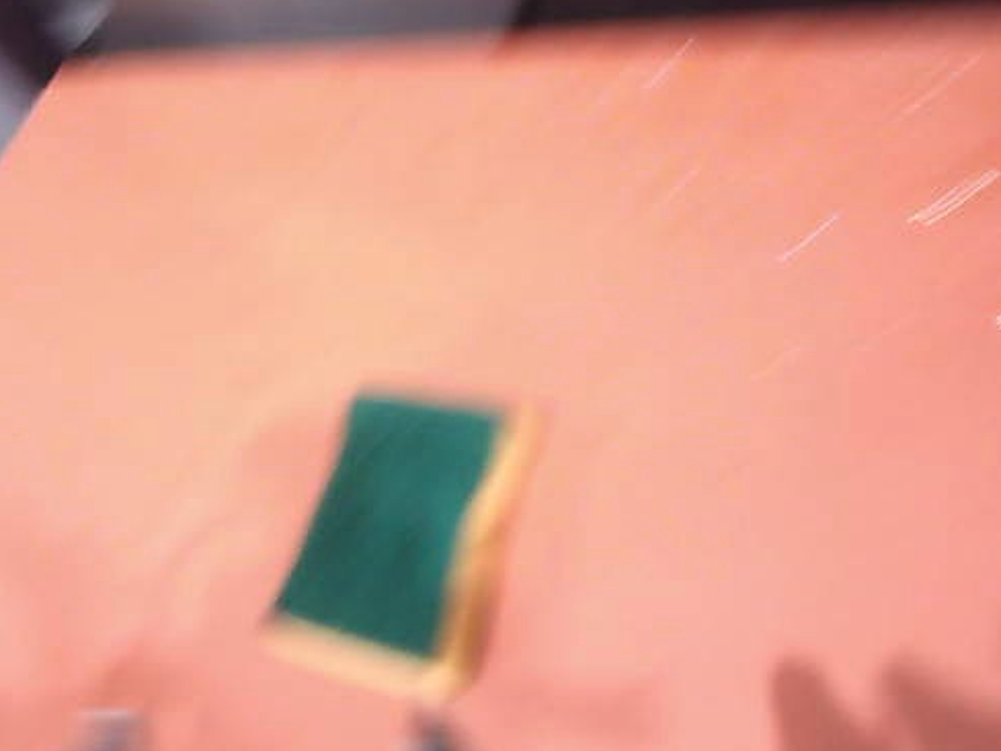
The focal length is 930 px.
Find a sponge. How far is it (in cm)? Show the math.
Location: (398, 538)
Endpoints: (356, 681), (454, 402)
Apparent span = sqrt((454 - 356)^2 + (681 - 402)^2) = 296 px
Actual span: about 10.8 cm
Depth = focal length * actual span / apparent span = 930 * 10.8 / 296 = 33.9 cm
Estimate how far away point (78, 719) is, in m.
0.385
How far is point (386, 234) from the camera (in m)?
0.452
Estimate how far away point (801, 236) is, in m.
0.356
